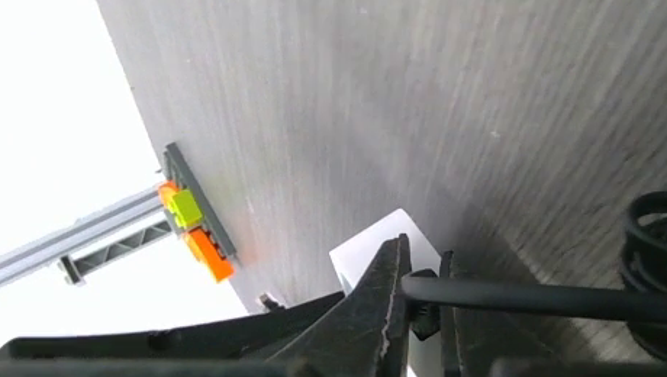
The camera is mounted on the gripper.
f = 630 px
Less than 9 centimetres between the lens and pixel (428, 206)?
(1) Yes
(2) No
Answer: 2
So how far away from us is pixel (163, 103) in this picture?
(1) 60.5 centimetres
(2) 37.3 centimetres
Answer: 1
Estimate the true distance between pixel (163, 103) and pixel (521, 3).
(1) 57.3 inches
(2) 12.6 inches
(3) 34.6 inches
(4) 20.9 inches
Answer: 4
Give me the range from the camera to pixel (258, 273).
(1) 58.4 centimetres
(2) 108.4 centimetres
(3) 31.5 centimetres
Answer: 1
